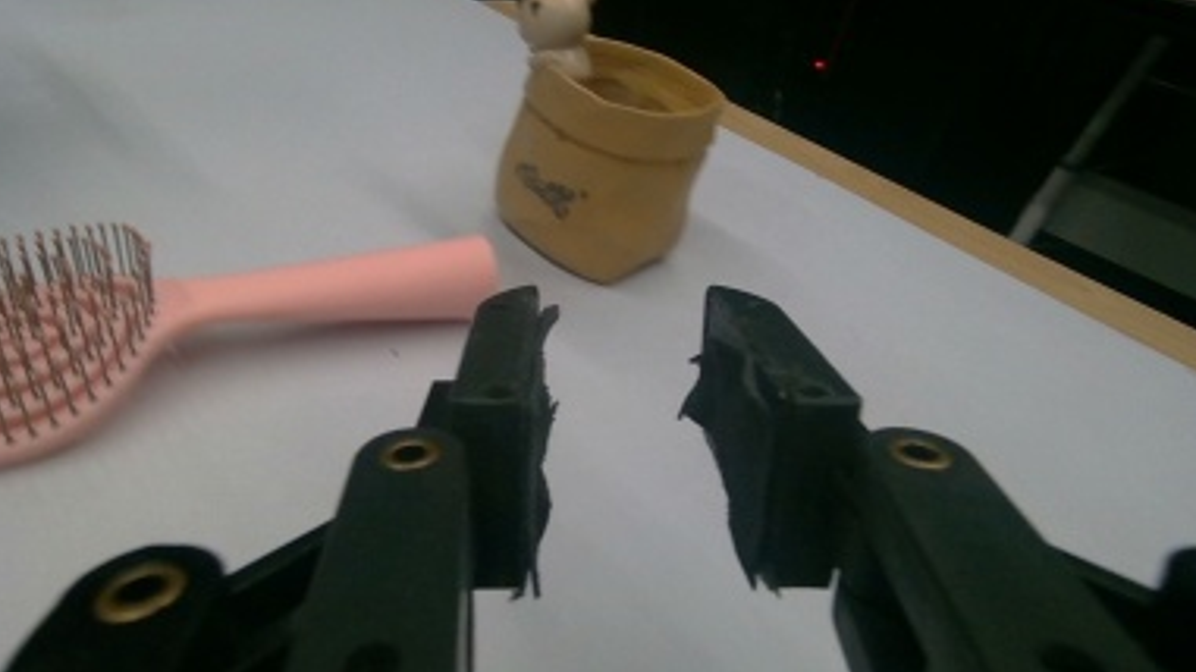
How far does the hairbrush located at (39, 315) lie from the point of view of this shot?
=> Around 0.200 m.
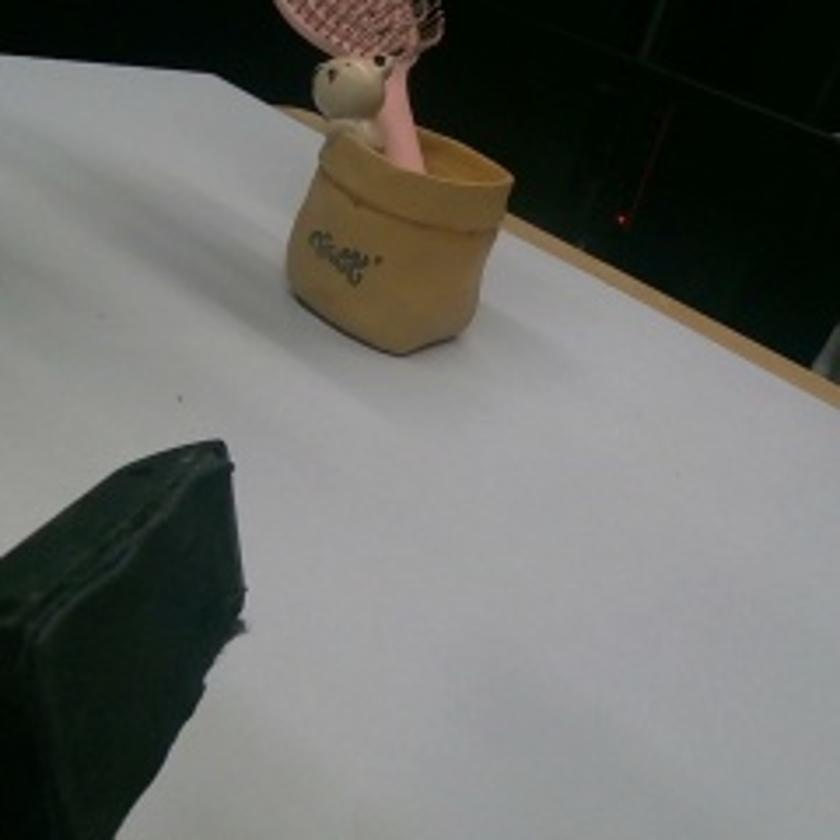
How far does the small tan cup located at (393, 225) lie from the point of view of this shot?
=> Around 0.290 m.
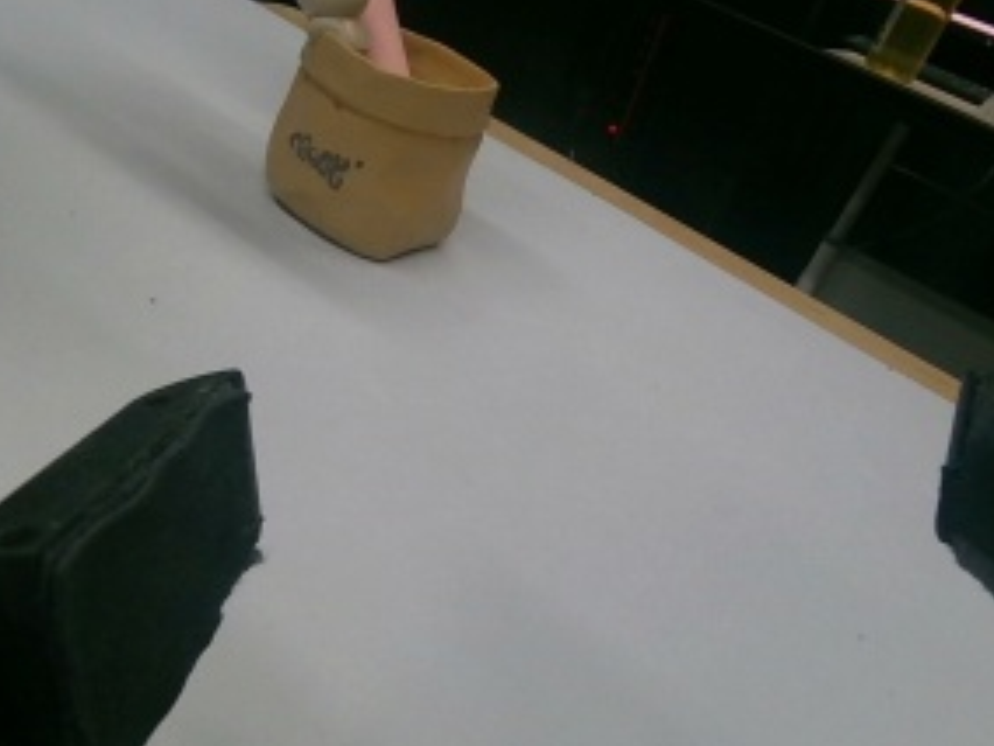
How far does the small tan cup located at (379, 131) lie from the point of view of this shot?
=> Around 0.286 m.
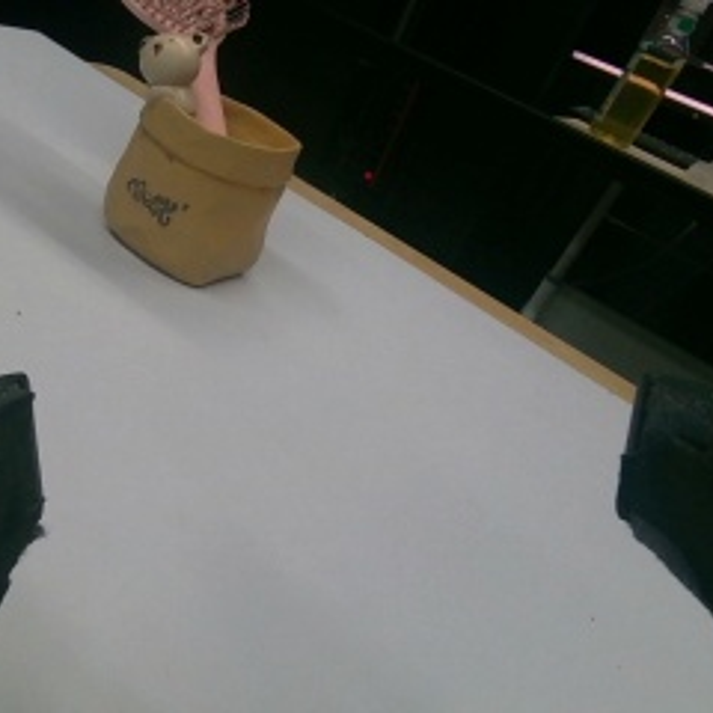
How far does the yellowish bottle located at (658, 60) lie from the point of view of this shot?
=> Around 1.097 m.
